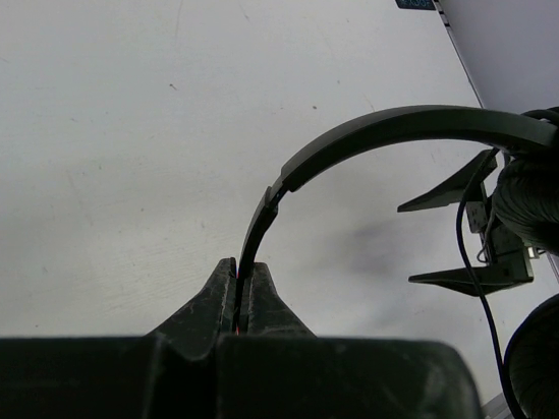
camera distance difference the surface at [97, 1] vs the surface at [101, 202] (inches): 2.6
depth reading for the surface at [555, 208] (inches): 4.9
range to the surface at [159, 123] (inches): 18.5
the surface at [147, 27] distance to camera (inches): 19.7
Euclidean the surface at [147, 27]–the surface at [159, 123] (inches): 5.2
